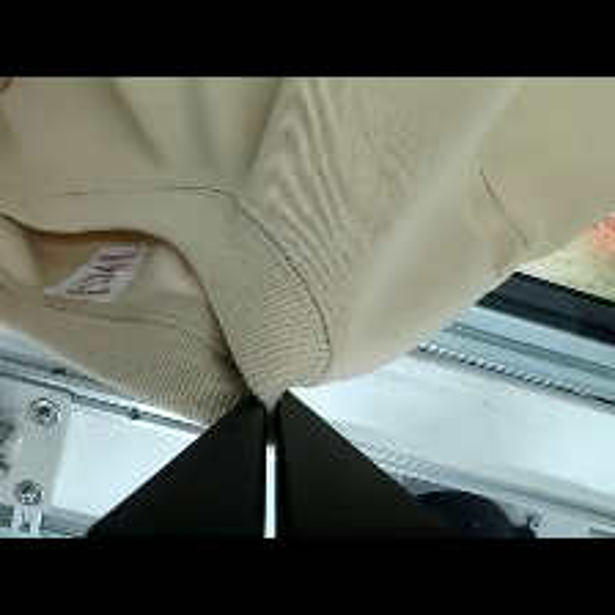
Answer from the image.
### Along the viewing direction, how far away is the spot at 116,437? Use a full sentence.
The spot at 116,437 lies at roughly 427 millimetres from the camera.

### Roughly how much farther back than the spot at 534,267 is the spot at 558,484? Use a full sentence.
The spot at 558,484 is more remote from the camera than the spot at 534,267 by 69 millimetres.

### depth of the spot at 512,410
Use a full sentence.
The z-distance from the camera to the spot at 512,410 is 419 millimetres.

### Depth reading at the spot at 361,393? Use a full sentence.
The spot at 361,393 has a depth from the camera of 417 millimetres.

